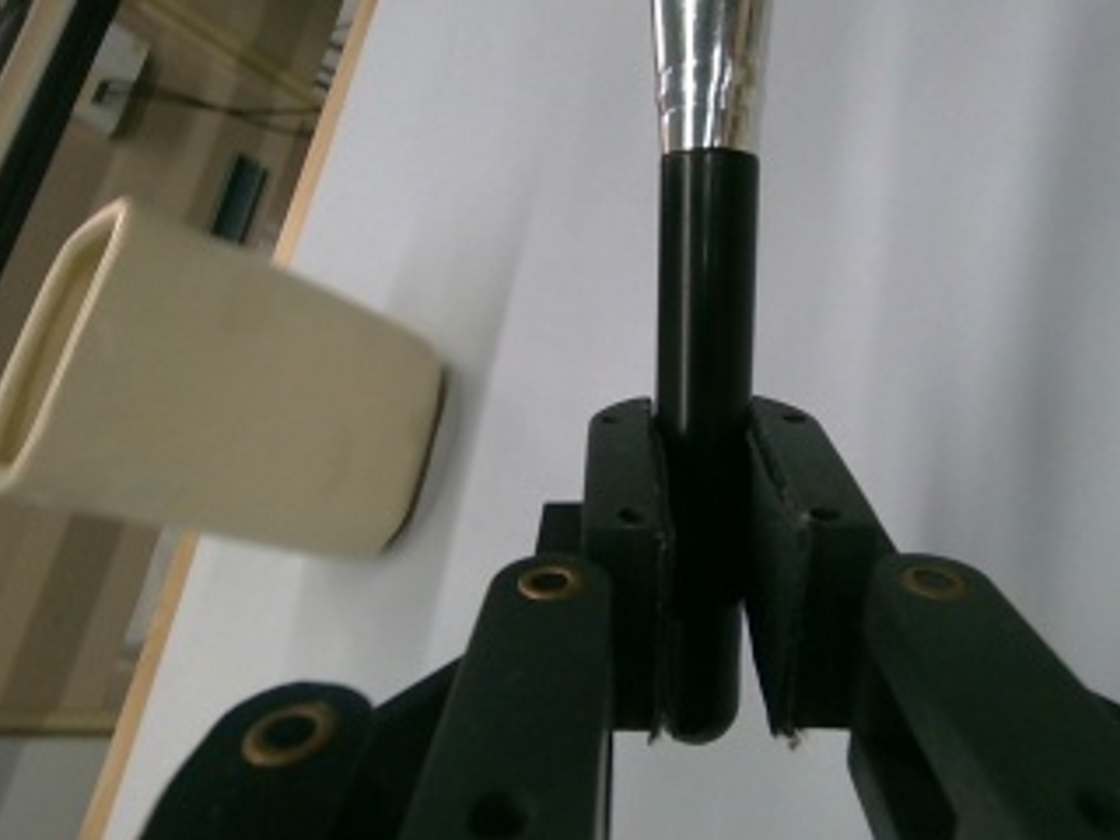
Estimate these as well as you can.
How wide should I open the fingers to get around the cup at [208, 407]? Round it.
0.08 m

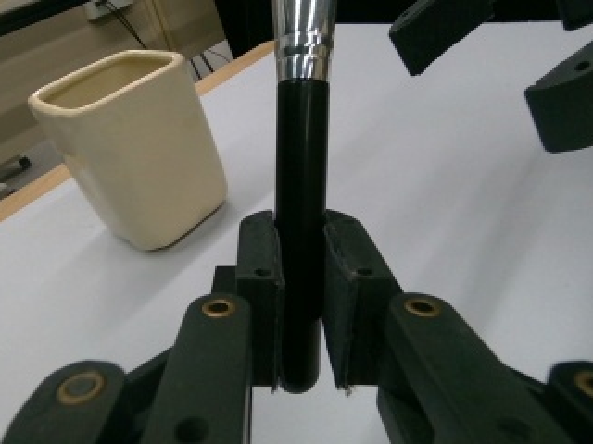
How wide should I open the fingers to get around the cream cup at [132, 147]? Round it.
0.09 m

